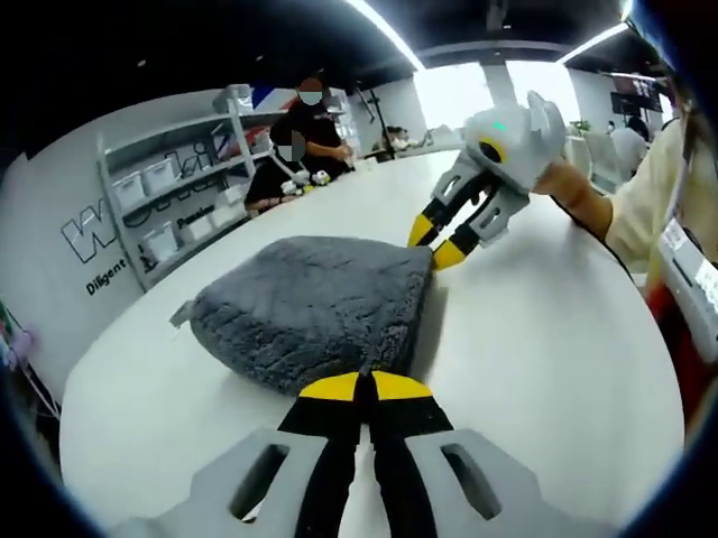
how far away is the point at (219, 311) from the camera in this shot
(in centimetres) A rough figure will do. Answer in JSON.
Answer: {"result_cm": 15}
Roughly how far is the grey fluffy towel at (309, 308) from the point at (537, 397) in the actual scene? (in centimetres) A rough figure will do. Answer in JSON.
Answer: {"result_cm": 16}
closer one? the point at (537, 397) / the grey fluffy towel at (309, 308)
Answer in JSON.
Answer: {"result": "point at (537, 397)"}
If I'm looking through this camera, how far away is the point at (508, 169)? (in centimetres) A rough figure will do. Answer in JSON.
Answer: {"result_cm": 15}
The point at (549, 187) is how far from the point at (506, 296)? (in centimetres) A rough figure will do. Answer in JSON.
Answer: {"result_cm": 13}
For the log: distance between the point at (508, 169) and the point at (540, 341)? (in centimetres) A rough figure will do. Answer in JSON.
Answer: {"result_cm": 13}
